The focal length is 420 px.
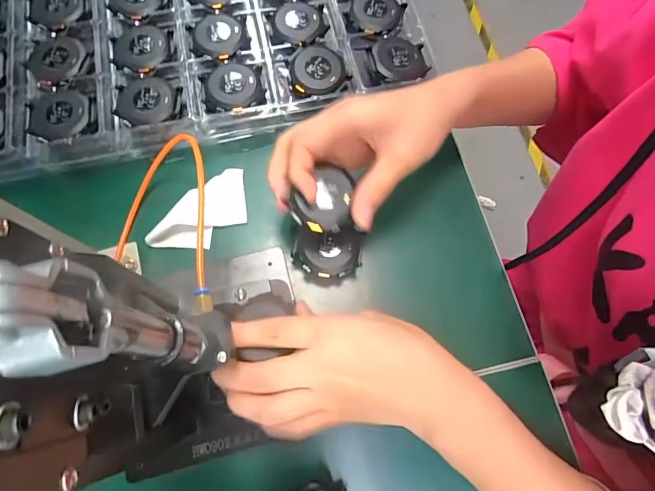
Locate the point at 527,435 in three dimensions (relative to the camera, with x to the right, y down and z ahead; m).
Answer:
(0.119, 0.113, 0.258)

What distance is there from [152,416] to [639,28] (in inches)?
14.76

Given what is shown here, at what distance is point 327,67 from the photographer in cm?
35.1

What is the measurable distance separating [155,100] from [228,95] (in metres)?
0.061

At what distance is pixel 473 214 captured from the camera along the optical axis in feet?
1.240

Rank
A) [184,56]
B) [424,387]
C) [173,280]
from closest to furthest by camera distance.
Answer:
1. [424,387]
2. [173,280]
3. [184,56]

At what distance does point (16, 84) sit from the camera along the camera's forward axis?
0.332 m

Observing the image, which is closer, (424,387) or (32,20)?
(424,387)

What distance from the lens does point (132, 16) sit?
1.187 feet

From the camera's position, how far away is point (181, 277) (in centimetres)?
31.9

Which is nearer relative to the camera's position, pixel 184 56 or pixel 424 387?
pixel 424 387

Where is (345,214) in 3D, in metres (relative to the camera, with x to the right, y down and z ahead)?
(0.012, -0.022, 0.289)

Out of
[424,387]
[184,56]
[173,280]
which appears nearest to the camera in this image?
[424,387]

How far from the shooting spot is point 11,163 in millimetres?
324

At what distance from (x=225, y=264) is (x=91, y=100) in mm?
181

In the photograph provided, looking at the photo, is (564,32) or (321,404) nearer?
(321,404)

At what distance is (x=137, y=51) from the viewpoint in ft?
1.149

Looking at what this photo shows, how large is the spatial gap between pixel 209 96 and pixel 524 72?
0.828 feet

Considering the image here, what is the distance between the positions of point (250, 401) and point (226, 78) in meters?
0.255

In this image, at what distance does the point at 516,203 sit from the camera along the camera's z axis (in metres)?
1.172

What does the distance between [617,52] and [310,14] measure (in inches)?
9.62

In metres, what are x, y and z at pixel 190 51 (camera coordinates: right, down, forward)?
(-0.121, -0.172, 0.356)

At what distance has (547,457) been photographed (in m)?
0.256
